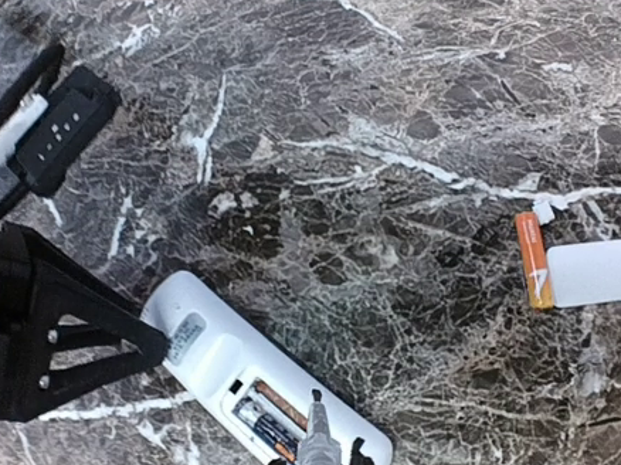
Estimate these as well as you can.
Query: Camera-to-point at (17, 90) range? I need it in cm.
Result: 13.8 centimetres
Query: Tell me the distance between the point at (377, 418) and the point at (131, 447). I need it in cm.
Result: 13.6 centimetres
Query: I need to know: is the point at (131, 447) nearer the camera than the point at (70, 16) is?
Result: yes
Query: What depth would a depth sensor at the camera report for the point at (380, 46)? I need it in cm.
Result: 25.3 centimetres
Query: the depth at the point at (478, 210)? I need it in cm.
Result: 21.5 centimetres
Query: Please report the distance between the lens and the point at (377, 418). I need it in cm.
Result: 20.4 centimetres
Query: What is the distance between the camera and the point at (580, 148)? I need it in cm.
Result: 20.6 centimetres
